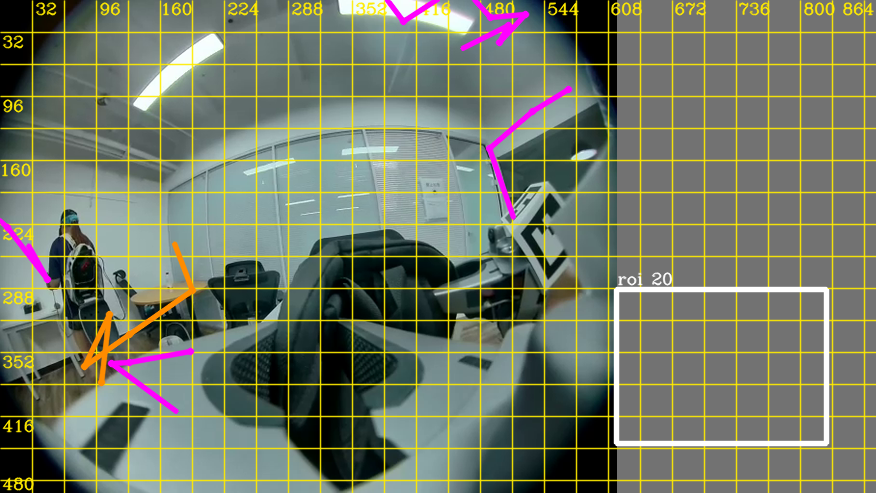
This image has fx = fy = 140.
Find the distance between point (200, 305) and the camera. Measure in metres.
1.87
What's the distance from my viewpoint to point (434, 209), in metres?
1.24
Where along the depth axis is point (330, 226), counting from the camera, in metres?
1.46
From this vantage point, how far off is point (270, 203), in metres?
1.57
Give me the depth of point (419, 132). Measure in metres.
1.20
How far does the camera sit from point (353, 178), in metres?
1.38
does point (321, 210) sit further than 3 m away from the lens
nope
